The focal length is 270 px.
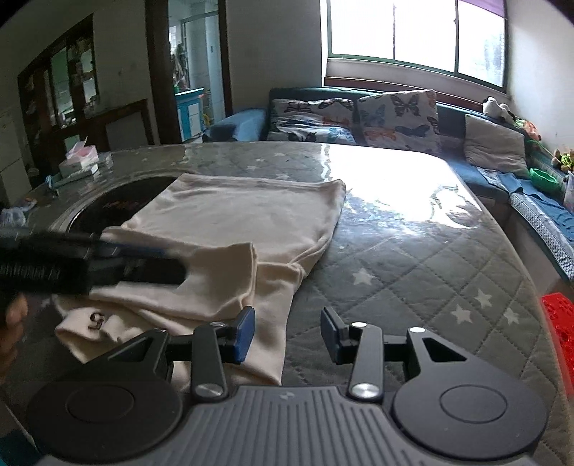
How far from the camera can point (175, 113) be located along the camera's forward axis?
2.357 meters

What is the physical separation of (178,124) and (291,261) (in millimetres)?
2842

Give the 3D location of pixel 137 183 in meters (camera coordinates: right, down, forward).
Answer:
(-0.308, -0.133, 0.471)

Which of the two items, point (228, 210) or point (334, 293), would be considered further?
point (228, 210)

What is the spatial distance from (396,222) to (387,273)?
100 millimetres

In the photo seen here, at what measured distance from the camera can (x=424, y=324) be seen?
0.194 metres

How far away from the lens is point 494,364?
0.497 ft

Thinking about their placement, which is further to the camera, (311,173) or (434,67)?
(434,67)

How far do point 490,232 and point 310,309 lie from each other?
0.292 m

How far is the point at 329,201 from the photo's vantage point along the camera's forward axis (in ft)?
1.144

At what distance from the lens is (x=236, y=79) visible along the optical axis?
6.193ft

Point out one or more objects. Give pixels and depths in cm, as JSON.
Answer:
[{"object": "dark round inset", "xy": [107, 208], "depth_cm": 39.5}, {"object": "garment", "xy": [244, 222], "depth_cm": 31.8}, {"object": "tissue box", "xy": [80, 159], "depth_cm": 56.0}]

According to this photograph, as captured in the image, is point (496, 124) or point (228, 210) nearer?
point (228, 210)

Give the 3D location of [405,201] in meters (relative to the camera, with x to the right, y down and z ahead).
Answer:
(0.176, -0.068, 0.364)

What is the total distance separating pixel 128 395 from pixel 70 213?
0.534 m

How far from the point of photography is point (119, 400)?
0.140ft

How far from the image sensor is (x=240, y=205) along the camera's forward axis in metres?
0.354

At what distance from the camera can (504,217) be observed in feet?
4.106
